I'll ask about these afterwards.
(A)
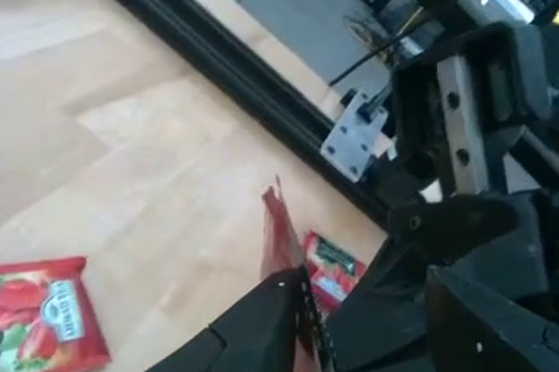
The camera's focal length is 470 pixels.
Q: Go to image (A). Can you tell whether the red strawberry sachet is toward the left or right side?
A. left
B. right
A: A
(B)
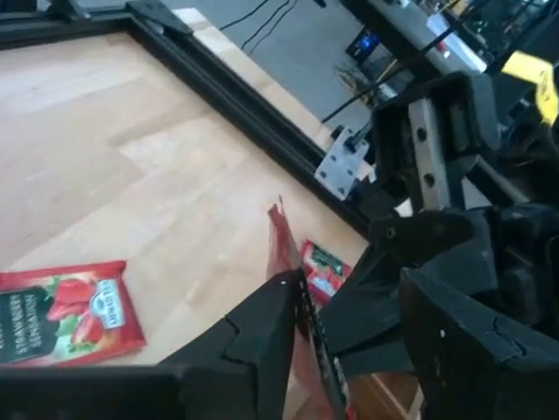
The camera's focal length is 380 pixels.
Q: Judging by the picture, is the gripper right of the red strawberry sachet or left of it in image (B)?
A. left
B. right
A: B
